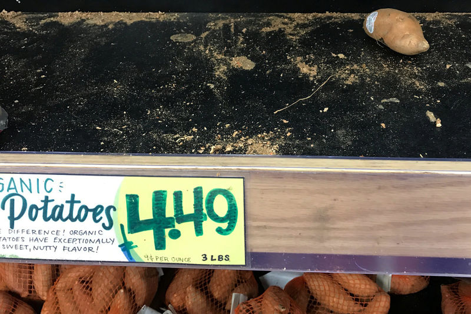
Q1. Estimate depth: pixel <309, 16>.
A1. 112.5 cm

